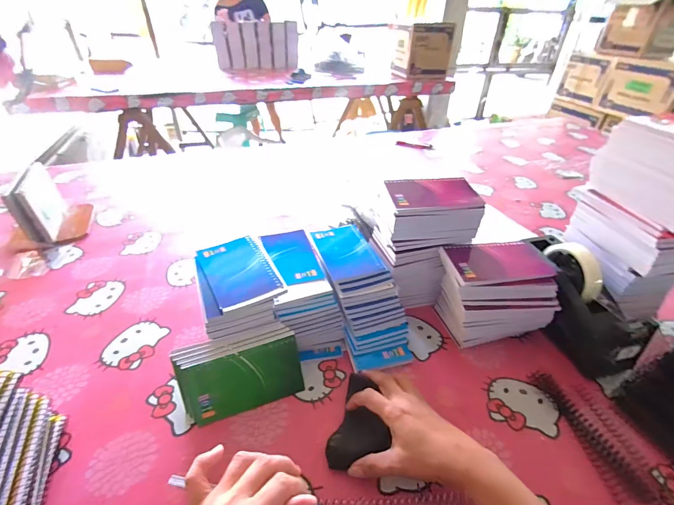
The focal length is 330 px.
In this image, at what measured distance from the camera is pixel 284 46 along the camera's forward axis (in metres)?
2.34

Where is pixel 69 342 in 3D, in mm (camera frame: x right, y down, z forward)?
(-389, 131, 486)

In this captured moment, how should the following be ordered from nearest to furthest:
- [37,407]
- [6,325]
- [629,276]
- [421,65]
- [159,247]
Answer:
[37,407] < [629,276] < [6,325] < [159,247] < [421,65]

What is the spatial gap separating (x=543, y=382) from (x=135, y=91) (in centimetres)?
226.1

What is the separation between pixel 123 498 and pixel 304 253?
34.5 centimetres

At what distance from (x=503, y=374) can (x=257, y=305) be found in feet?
1.12

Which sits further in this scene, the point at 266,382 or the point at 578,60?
the point at 578,60

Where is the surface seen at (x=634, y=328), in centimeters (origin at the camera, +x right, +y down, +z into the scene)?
(36.1, 9.3, 40.6)

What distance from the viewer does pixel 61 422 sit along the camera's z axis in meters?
0.38

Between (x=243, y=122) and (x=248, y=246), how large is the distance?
2475mm

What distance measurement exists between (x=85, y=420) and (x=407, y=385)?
1.260 feet

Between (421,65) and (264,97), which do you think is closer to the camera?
(264,97)

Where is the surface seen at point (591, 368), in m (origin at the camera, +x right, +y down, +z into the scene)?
(0.341, 0.155, 0.449)

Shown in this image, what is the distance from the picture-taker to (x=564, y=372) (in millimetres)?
455

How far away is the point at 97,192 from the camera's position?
86.3cm

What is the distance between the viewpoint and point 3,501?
27.9cm

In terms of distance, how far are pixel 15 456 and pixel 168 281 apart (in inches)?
12.27

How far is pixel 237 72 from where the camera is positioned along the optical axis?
2.36m

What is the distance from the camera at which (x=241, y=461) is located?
10.93 inches

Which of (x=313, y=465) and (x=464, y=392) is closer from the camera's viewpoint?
(x=313, y=465)

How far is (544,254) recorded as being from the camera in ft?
1.68

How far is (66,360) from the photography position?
46.2cm

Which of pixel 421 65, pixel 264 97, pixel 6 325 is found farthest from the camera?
pixel 421 65
